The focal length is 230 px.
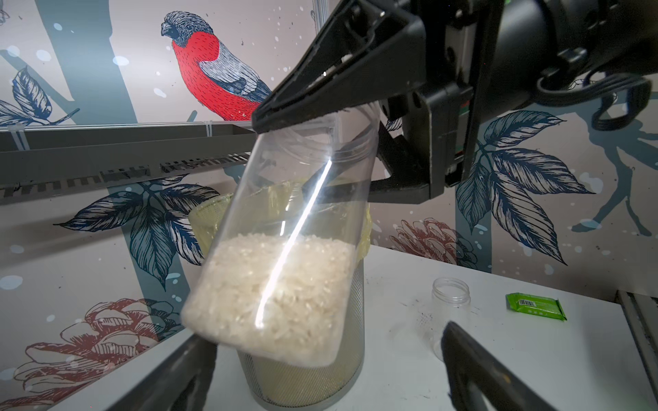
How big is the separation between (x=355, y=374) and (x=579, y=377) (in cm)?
32.0

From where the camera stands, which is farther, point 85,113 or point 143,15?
point 143,15

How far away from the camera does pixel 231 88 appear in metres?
0.626

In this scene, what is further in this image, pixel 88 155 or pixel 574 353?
pixel 574 353

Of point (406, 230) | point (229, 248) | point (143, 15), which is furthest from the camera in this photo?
point (406, 230)

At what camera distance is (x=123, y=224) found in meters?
0.483

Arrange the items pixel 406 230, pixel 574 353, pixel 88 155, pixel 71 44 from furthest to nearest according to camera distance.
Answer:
pixel 406 230
pixel 71 44
pixel 574 353
pixel 88 155

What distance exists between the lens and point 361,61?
0.084m

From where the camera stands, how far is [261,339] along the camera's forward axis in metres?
0.070

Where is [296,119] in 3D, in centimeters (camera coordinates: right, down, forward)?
(-1.4, -3.4, 10.3)

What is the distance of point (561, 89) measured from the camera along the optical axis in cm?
10.8

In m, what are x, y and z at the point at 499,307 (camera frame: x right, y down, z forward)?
(0.353, 0.206, 0.475)

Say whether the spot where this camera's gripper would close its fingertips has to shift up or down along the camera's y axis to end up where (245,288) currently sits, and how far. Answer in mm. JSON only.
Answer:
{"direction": "up", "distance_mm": 23}

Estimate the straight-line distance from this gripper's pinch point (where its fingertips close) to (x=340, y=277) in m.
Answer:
0.025

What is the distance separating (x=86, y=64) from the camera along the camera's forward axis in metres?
0.431

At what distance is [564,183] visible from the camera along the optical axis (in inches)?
19.03

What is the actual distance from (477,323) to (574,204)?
315 mm

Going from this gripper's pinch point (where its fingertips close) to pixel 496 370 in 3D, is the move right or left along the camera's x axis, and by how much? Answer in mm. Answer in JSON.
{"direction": "right", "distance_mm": 49}

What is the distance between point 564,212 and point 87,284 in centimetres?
98.6

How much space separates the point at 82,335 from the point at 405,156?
65.6 cm

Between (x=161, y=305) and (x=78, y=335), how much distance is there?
131 mm

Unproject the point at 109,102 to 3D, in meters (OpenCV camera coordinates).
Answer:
(-0.432, -0.182, 0.457)

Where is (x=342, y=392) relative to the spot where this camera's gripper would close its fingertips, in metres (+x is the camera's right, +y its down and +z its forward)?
(0.022, 0.216, 0.248)

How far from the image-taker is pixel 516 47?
9.8 cm

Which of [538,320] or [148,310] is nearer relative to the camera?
[538,320]

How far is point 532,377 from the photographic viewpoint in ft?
1.117

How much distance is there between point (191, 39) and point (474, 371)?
733 mm
